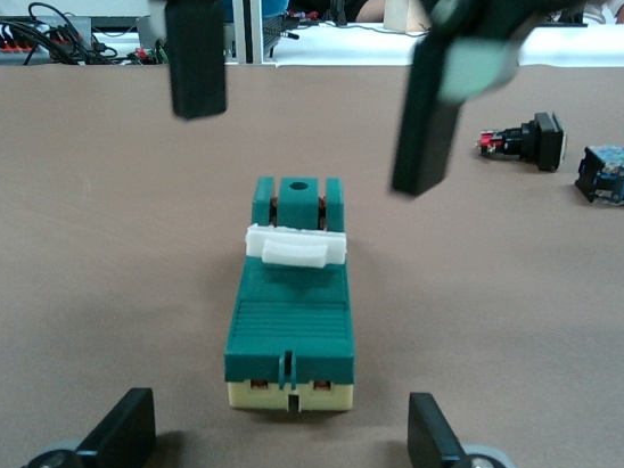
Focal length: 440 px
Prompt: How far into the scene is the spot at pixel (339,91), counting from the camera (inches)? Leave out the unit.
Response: 21.8

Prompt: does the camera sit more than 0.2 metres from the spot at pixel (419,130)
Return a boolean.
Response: False

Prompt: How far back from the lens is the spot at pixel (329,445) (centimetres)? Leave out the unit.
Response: 14.4

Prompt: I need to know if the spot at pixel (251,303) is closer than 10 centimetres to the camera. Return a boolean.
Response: False

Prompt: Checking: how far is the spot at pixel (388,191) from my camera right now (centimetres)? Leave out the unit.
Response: 31.2

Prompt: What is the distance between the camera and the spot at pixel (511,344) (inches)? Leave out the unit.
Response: 7.3

